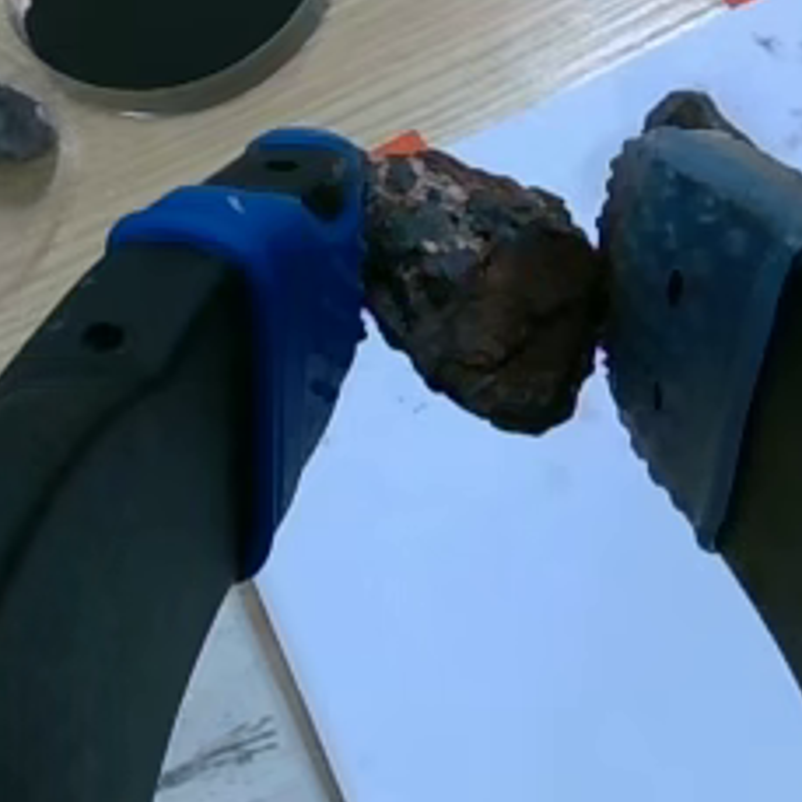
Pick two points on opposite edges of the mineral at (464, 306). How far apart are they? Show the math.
True size ≈ 2.4 cm
Opposite edges: (433, 389), (512, 179)
Size in pixels = sqrt((512 - 433)^2 + (389 - 179)^2) = 224 px
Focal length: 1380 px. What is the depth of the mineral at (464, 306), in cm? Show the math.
Distance from the camera = focal length * true size / size in pixels = 1380 * 2.4 / 224 = 14.8 cm
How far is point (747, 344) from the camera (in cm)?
11.9
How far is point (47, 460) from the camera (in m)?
0.089
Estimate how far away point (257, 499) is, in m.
0.129
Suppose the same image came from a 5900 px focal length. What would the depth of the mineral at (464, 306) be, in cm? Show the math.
Distance from the camera = focal length * true size / size in pixels = 5900 * 2.4 / 224 = 63.2 cm
